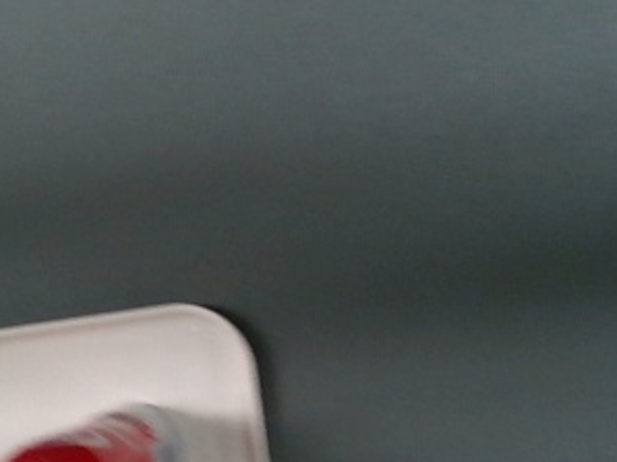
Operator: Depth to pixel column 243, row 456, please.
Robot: 38.0 cm
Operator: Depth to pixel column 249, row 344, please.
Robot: 38.7 cm
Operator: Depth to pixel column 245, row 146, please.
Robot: 39.8 cm
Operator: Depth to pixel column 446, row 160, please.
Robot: 39.3 cm
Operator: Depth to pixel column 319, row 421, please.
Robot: 38.2 cm
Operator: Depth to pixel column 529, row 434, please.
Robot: 37.8 cm
